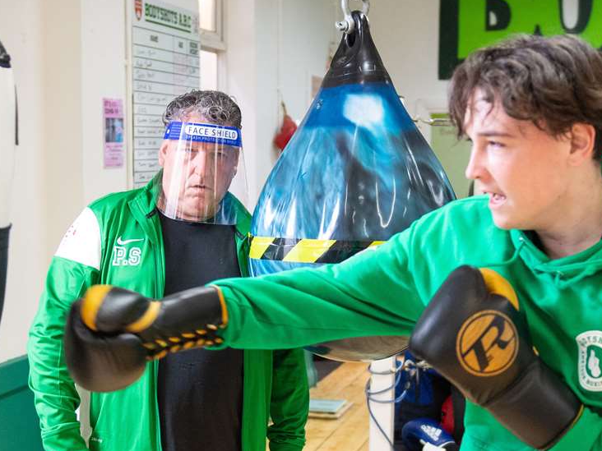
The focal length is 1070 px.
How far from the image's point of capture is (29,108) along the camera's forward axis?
353 centimetres

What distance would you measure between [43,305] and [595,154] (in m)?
1.19

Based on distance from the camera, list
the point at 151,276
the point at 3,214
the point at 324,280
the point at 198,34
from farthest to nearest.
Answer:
1. the point at 198,34
2. the point at 151,276
3. the point at 324,280
4. the point at 3,214

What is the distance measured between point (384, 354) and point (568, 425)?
0.47 metres

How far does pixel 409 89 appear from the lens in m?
8.63

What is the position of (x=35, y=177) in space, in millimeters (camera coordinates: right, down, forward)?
(-891, -163, 3570)

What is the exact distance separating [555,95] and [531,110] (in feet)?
0.10

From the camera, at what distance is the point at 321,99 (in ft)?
5.95

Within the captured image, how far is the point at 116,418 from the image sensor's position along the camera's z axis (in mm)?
2051

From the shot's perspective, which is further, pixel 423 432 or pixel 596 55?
pixel 423 432

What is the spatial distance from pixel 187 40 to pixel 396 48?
428 cm

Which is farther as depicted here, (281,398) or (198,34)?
(198,34)

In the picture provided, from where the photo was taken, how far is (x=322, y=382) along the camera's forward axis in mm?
6649

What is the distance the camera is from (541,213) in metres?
1.35

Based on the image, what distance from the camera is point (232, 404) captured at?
2114 millimetres

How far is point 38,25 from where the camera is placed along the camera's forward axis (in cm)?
359

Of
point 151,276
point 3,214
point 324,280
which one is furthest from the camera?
point 151,276

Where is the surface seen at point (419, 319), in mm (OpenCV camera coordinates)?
(159, 127, 1455)

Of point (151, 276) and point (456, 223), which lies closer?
point (456, 223)

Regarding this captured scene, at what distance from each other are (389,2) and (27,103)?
5.58 m

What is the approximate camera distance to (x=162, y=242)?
2126 mm

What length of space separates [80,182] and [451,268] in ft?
7.50

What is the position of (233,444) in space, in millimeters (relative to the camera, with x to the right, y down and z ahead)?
(-133, 437, 2103)
